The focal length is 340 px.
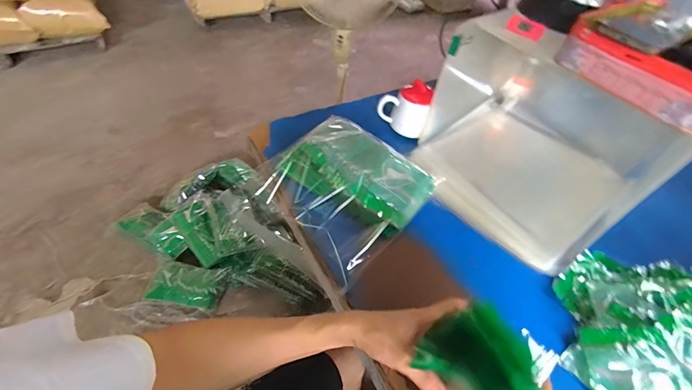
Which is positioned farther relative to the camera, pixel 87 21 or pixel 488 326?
pixel 87 21

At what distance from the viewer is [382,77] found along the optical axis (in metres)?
2.024

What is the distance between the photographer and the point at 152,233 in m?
1.344

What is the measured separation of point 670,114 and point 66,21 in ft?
9.228

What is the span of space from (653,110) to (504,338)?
0.325 meters

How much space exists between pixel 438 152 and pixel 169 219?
43.11 inches

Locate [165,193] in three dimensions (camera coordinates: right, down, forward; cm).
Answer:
(-83.4, -0.9, 158.4)

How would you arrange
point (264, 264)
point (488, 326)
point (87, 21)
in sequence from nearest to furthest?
point (488, 326) < point (264, 264) < point (87, 21)

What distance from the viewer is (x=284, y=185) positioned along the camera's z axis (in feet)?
1.965

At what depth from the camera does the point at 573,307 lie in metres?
0.542

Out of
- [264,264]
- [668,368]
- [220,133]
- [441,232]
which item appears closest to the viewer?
[668,368]

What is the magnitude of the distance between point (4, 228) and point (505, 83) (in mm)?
1903

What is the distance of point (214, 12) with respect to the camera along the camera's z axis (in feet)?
7.672

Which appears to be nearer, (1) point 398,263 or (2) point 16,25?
(1) point 398,263

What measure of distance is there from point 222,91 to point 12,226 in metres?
1.176

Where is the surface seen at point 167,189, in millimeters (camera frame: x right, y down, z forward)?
(-824, -26, 1579)

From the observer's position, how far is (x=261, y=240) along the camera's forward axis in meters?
1.269

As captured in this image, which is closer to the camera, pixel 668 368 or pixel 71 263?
pixel 668 368

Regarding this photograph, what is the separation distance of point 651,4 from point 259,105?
1751 mm

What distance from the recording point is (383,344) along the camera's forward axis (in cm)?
40.3

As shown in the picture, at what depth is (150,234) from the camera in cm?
134.4

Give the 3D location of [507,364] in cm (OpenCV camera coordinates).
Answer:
(17.2, 18.0, 36.5)

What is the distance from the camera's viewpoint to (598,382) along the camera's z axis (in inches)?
18.09
